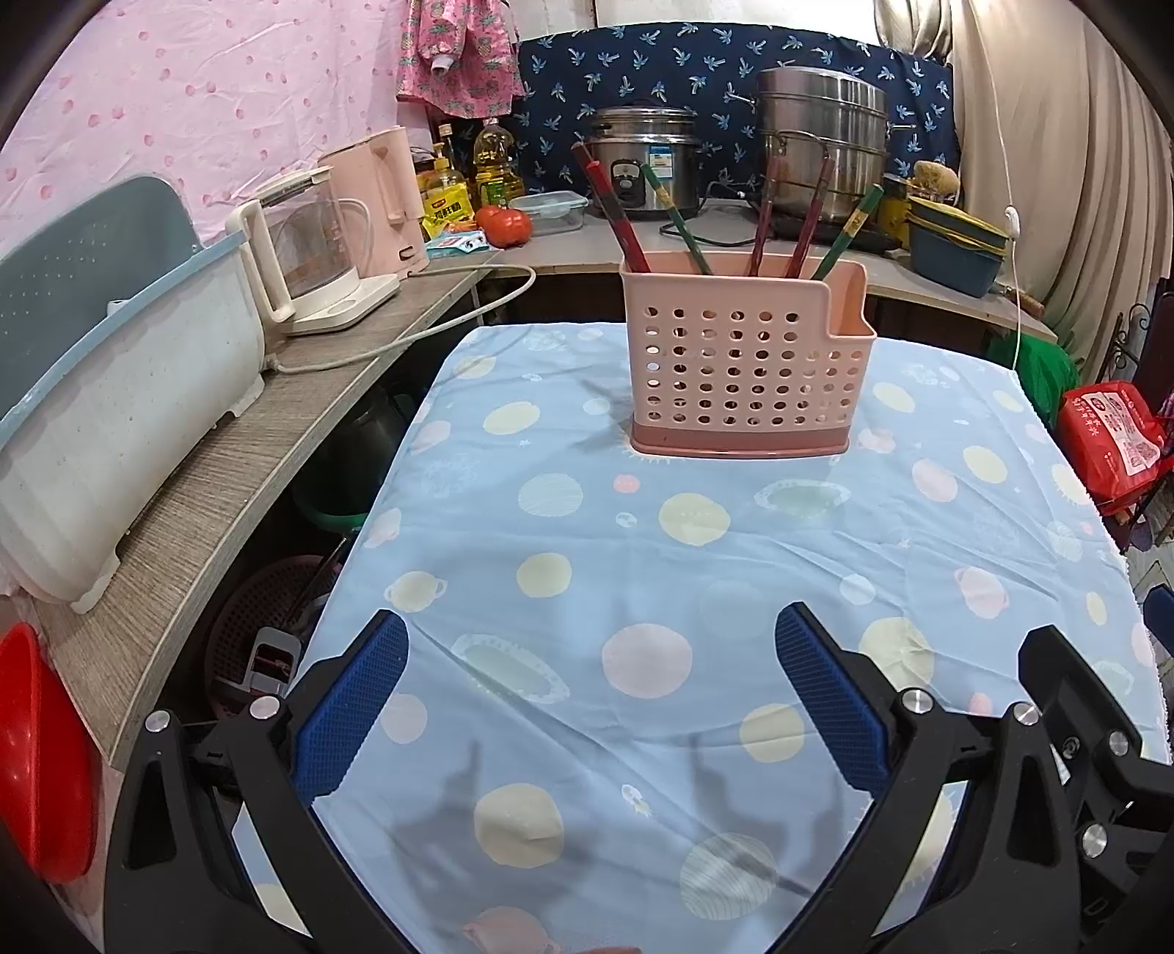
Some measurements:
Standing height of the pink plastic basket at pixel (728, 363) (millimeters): 139
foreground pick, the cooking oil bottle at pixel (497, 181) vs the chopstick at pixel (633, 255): chopstick
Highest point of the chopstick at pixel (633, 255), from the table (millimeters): 221
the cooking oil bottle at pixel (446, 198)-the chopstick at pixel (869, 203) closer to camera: chopstick
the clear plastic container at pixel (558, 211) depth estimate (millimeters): 778
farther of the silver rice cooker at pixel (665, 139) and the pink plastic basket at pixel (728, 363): silver rice cooker
